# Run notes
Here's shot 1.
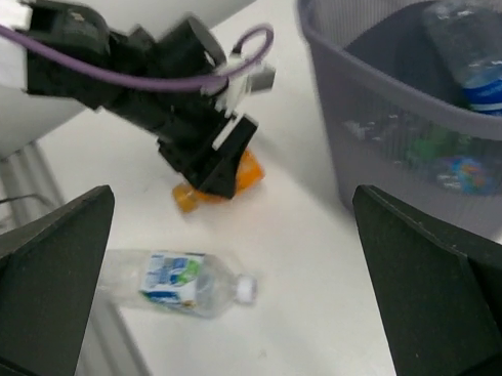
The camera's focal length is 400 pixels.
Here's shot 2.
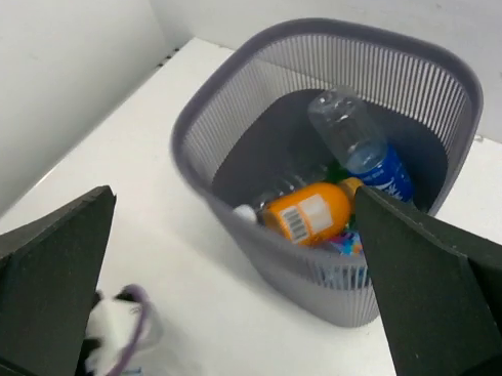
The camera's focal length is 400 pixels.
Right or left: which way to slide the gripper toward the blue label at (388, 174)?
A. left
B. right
B
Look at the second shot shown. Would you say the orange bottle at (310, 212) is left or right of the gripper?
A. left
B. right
B
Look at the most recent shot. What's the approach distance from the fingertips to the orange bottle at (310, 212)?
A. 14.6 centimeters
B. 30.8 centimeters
A
